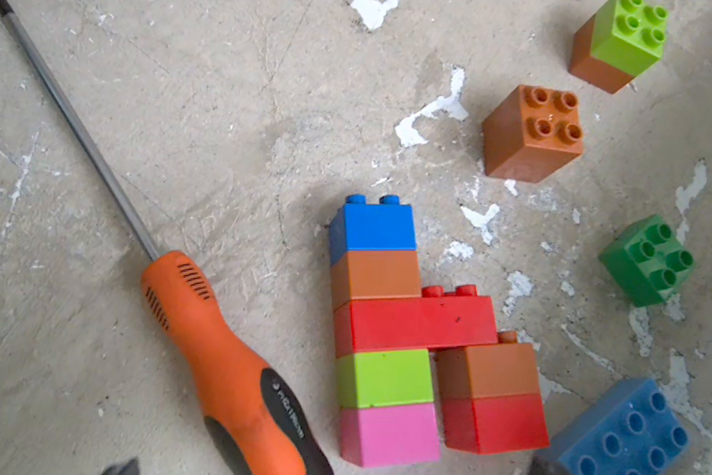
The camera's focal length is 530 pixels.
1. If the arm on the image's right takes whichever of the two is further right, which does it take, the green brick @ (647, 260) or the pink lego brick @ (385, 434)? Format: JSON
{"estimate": "the green brick"}
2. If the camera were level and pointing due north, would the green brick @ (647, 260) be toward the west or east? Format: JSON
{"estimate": "east"}
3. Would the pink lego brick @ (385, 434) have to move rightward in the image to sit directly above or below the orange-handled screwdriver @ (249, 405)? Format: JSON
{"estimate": "no"}
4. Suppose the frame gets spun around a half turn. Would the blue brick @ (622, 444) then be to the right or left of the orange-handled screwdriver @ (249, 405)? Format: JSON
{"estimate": "left"}
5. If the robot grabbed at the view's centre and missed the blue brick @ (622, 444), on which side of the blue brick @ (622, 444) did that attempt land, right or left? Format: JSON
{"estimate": "left"}
